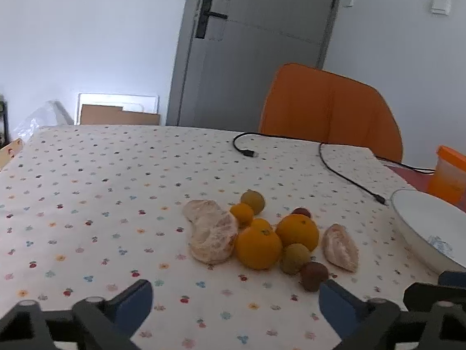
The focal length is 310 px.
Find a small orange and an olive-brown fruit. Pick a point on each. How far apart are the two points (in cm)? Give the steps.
Small orange: pixel (257, 245), depth ≈ 24.8 cm
Olive-brown fruit: pixel (312, 273), depth ≈ 24.0 cm
Offset across the image ≈ 5.0 cm
Depth offset = 24.8 - 24.0 = 0.8 cm
Distance = sqrt(offset across the image^2 + depth offset^2) = sqrt(5.0^2 + 0.8^2) = 5.1 cm
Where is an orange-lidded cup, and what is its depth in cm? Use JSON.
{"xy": [454, 171], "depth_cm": 47.6}
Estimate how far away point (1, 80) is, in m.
1.211
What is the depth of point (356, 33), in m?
1.343
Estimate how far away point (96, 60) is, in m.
1.351
